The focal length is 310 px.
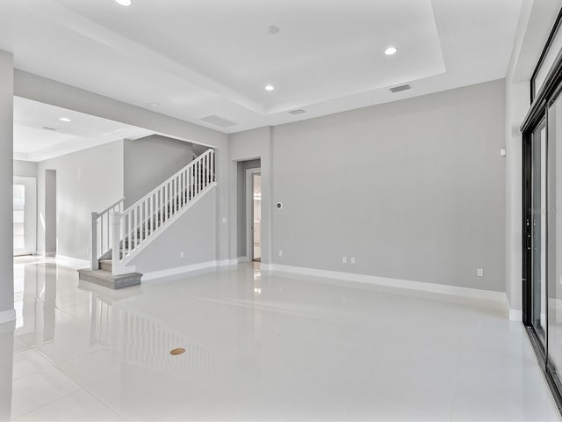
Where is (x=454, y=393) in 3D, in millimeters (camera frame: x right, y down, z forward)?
(1277, 1342, 2252)

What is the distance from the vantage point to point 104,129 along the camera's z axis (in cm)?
596

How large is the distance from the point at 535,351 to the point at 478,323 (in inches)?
30.4

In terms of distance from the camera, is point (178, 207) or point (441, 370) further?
point (178, 207)

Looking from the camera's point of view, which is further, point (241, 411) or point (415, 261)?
point (415, 261)

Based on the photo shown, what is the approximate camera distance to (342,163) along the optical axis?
6.08m

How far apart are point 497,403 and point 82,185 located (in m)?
8.96

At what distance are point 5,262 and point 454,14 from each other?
573 cm

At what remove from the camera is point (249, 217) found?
827cm

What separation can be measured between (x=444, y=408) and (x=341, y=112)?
5.16 m

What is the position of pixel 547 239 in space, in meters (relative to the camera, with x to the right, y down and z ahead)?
(2.31, 0.25, 2.65)

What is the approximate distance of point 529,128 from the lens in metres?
3.42

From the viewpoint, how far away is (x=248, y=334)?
3.36 meters

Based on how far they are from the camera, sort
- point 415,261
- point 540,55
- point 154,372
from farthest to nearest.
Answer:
point 415,261
point 540,55
point 154,372

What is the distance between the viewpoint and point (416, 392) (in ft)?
7.45

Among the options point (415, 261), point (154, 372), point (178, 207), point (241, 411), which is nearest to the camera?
point (241, 411)

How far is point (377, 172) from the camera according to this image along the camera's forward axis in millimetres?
5664

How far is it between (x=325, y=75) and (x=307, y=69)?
0.34 m

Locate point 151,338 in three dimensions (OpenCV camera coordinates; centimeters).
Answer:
(-138, 135, 326)

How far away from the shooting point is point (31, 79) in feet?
14.0

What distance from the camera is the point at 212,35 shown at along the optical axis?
144 inches

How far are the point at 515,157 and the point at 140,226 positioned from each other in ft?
20.0

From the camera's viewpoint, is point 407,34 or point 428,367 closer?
point 428,367
